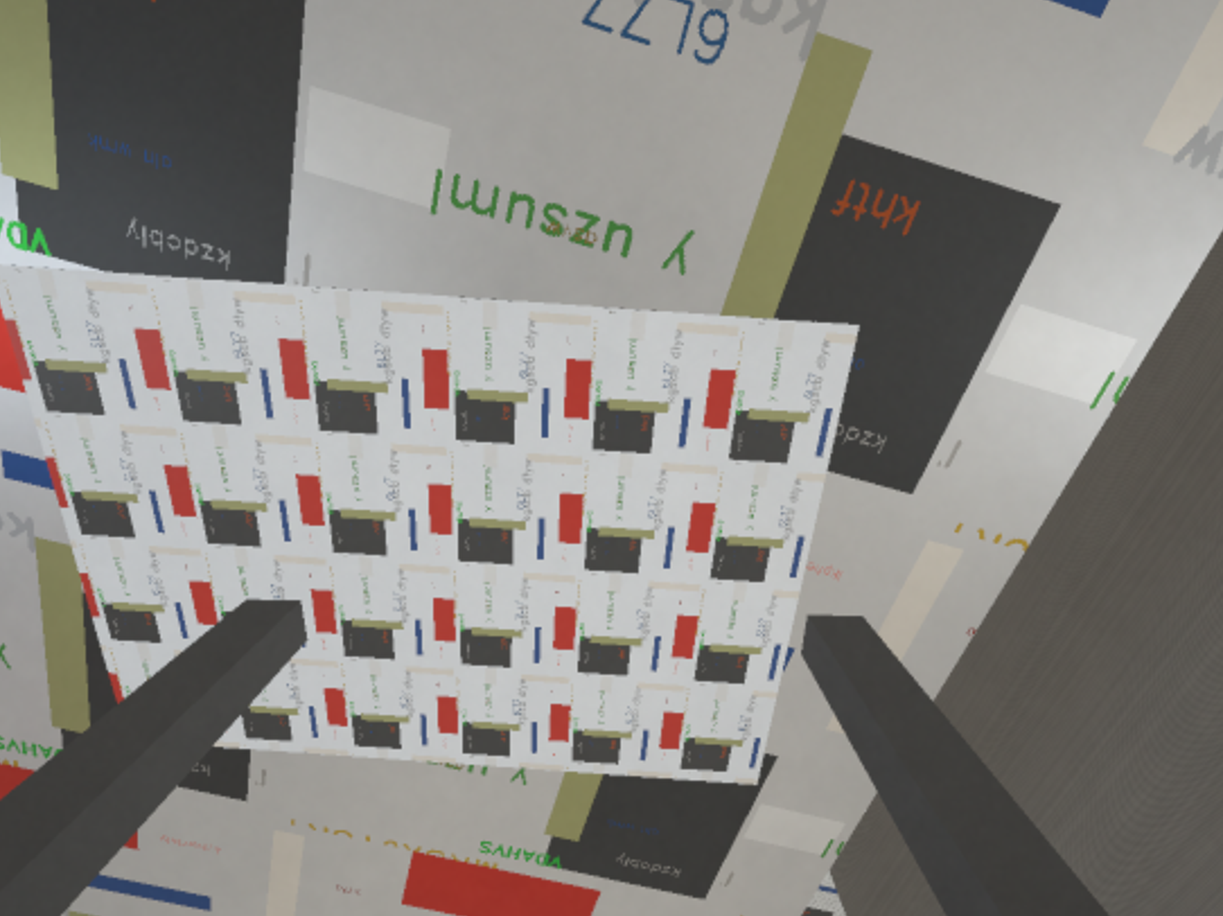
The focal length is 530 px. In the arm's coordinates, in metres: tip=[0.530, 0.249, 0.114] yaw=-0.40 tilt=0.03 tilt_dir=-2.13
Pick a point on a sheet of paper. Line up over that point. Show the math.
Sheet of paper: pixel (443, 508)
Going straight down, the gripper lands at: (577, 481)
Offset right in the picture ≈ -0.052 m
Offset up in the picture ≈ -0.013 m
Picture right, in the arm's axes = (cos(yaw), sin(yaw)) = (cos(-0.40), sin(-0.40)) = (0.921, -0.389)
Picture up, in the arm's axes = (-sin(yaw), cos(yaw)) = (0.389, 0.921)
Move = offset right × picture right + offset up × picture up = -0.052 × (0.921, -0.389) + (-0.013) × (0.389, 0.921) = (-0.053, 0.008) m
Target = tip + move = (0.530, 0.249) + (-0.053, 0.008) = (0.477, 0.257) m
Length of the move = √((-0.053)² + 0.008²) = 0.054 m
Lined up before the move (within 0.02 m)? 0.054 ≥ 0.02, so no
